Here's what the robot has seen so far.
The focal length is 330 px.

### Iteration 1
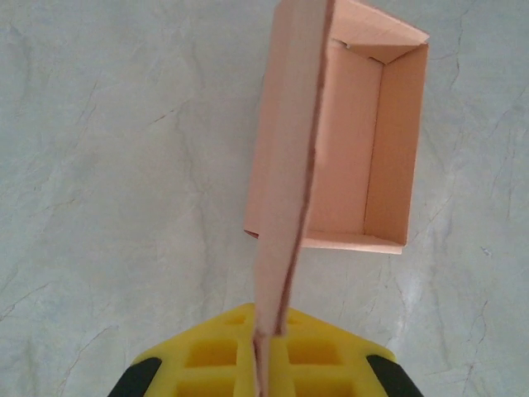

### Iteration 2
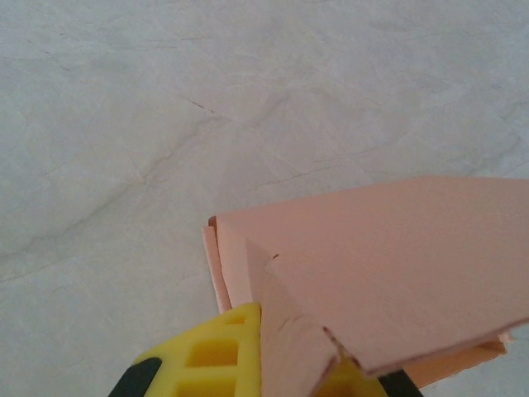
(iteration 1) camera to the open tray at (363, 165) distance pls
The camera is 24.9cm from the open tray at (363, 165).

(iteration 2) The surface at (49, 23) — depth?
22.9cm or so.

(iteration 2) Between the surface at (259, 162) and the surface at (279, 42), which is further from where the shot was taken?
the surface at (279, 42)

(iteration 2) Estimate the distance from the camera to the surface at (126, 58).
Looks like 23.3cm.

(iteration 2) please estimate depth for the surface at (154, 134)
22.0cm from the camera.

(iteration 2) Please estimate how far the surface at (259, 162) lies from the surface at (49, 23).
Roughly 17.9cm in a straight line.

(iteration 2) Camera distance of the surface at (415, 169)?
Roughly 25.4cm.

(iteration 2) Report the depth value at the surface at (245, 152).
Roughly 23.0cm from the viewpoint.

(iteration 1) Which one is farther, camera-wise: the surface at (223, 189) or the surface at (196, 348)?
That's the surface at (223, 189).

